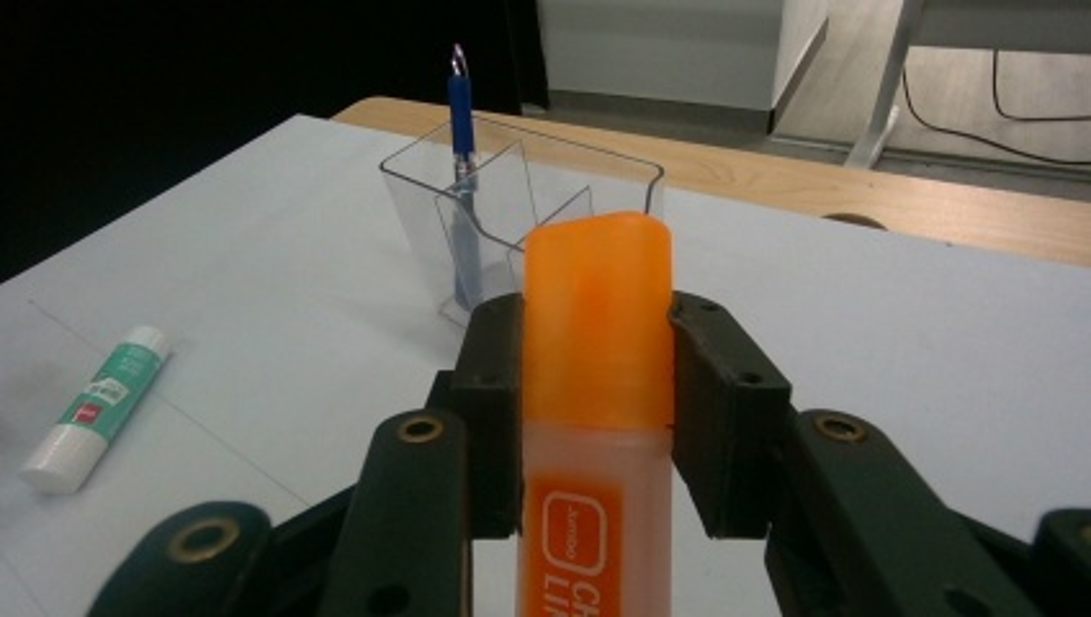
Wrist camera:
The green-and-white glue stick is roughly 0.025 meters across.
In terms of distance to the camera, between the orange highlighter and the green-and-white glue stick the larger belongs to the green-and-white glue stick.
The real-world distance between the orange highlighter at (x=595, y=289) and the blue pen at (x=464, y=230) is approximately 0.166 meters.
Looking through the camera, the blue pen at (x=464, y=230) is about 0.250 meters away.
